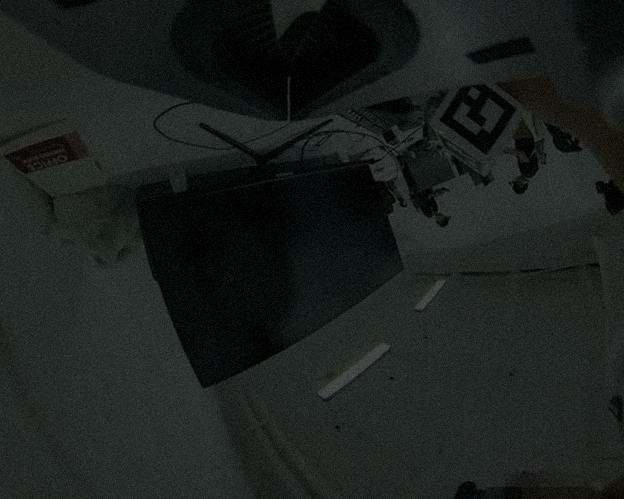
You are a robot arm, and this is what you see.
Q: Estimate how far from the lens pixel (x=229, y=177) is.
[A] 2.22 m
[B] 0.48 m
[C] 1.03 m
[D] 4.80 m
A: [B]
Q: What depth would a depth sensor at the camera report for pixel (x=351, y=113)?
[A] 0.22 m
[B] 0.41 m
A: [B]
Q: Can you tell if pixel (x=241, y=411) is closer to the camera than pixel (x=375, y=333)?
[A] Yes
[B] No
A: [A]
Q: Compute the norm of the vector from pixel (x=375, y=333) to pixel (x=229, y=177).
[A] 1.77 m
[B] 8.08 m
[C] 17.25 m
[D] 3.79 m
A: [D]
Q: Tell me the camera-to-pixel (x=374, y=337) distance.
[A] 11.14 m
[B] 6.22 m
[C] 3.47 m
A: [C]
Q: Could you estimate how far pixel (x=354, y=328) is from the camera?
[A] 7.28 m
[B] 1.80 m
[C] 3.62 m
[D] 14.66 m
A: [C]
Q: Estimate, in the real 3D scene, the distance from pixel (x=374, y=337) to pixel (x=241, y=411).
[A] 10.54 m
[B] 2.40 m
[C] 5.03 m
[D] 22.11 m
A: [B]
